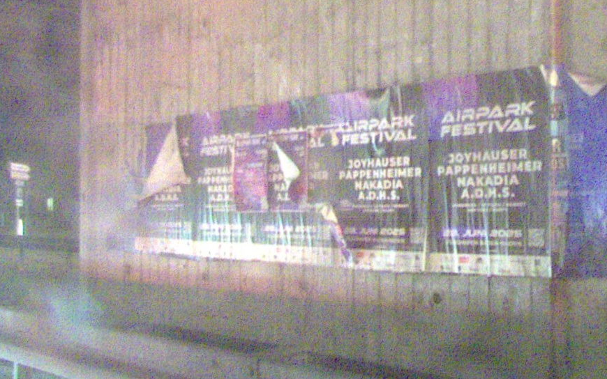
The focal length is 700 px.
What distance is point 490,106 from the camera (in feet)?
9.43

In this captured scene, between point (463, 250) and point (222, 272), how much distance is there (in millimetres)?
1622

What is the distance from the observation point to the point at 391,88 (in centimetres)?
322

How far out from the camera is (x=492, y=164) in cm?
289

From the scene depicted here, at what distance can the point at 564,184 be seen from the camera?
265 centimetres

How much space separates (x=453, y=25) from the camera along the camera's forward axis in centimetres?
301

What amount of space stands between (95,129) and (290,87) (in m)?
1.95

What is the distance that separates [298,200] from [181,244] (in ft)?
3.46

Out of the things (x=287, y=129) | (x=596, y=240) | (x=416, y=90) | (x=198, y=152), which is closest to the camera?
(x=596, y=240)

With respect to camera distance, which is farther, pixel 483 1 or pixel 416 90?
pixel 416 90

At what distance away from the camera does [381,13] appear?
329 centimetres

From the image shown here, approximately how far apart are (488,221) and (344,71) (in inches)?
42.7

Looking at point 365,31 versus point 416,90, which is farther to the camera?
point 365,31

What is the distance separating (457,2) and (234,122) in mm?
1478

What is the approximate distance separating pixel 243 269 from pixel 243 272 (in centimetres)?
3

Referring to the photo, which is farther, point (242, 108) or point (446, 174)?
point (242, 108)

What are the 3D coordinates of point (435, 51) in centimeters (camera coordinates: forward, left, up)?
(306, -59, 60)

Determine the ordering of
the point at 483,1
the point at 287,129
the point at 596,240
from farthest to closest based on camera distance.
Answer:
the point at 287,129, the point at 483,1, the point at 596,240

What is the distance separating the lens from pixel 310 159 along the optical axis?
11.8 feet

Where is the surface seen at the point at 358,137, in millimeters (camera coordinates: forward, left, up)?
(3381, -271, 245)

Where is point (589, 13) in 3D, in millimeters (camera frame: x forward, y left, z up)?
(2640, -1117, 669)

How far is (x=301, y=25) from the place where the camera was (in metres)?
3.69

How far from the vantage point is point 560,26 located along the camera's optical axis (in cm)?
268
